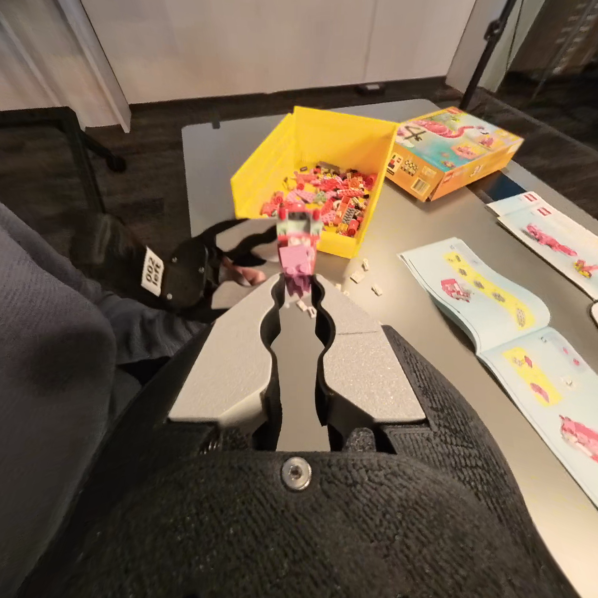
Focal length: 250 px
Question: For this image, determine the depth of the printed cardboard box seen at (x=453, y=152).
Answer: about 50.0 cm

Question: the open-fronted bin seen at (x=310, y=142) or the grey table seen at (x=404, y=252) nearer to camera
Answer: the grey table

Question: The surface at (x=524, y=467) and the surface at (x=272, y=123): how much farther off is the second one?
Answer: about 43.0 cm

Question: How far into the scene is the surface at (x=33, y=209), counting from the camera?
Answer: about 151.0 cm

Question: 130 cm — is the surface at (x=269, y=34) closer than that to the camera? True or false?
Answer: false

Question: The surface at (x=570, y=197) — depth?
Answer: about 168.0 cm

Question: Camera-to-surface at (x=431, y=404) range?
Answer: about 6.7 cm

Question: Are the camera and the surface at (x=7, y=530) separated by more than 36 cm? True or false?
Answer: false

